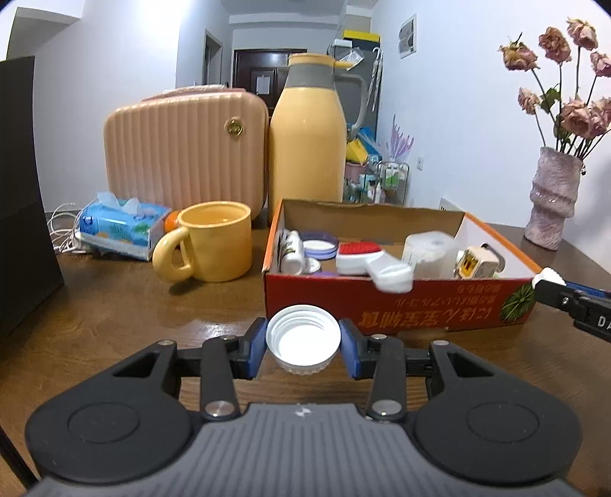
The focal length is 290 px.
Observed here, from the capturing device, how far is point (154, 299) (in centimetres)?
30.3

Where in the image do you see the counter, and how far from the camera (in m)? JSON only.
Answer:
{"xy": [126, 306], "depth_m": 0.286}

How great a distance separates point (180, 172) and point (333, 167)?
261 mm

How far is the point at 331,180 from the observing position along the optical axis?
0.480m

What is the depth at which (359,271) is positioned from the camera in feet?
0.914

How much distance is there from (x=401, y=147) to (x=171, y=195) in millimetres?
2058

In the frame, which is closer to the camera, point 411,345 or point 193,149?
point 411,345

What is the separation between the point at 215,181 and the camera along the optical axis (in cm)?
45.1

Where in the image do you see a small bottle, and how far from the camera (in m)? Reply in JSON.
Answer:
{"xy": [292, 252], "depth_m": 0.338}

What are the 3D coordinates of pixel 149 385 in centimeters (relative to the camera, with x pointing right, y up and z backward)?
(-4.2, -3.6, -6.3)

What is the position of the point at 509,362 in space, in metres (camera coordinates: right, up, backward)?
(0.216, -0.113, -0.228)

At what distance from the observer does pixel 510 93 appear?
0.792 metres

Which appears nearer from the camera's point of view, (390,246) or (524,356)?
(524,356)

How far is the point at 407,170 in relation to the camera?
1.954 meters

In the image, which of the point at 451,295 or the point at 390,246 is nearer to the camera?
the point at 451,295

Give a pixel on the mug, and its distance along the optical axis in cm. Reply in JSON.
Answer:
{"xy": [214, 241], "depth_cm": 31.9}

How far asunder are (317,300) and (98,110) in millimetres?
3189

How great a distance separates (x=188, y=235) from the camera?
31.4 cm

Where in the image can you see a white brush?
[376,265]

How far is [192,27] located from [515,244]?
10.710ft

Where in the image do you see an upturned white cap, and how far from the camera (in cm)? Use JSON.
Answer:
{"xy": [303, 340], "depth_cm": 13.9}

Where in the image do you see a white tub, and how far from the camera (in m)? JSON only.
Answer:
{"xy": [429, 248], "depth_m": 0.271}

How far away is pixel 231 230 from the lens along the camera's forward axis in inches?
12.77
